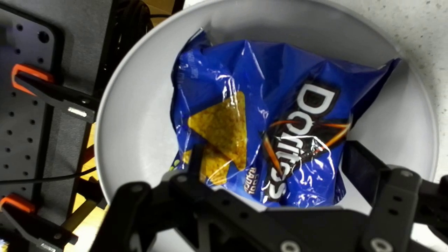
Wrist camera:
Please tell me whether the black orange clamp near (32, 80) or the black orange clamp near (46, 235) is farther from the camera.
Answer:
From the camera's viewpoint, the farther of the black orange clamp near (32, 80) and the black orange clamp near (46, 235) is the black orange clamp near (46, 235).
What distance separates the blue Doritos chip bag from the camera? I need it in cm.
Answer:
The distance between the lens and the blue Doritos chip bag is 16.3 centimeters.
